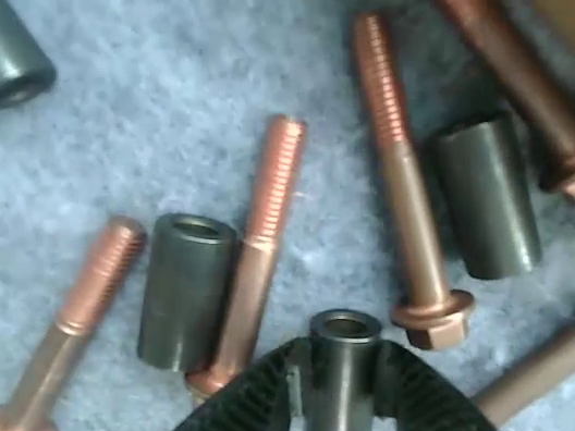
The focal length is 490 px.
**Question:** How long is it, the black cylindrical metal sleeve at (192, 253)?
**Answer:** 1.4 in

**Question:** I'm about to grab the black cylindrical metal sleeve at (192, 253). How wide is it?
**Answer:** 0.7 in

**Question:** i need the depth for the black cylindrical metal sleeve at (192, 253)
**Answer:** 4.2 in

